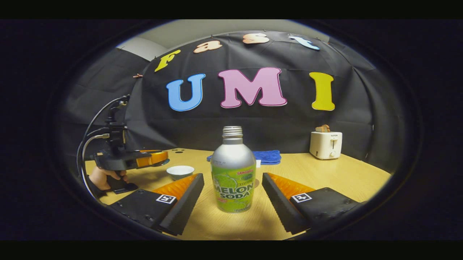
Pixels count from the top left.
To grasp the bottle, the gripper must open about 0.057m.
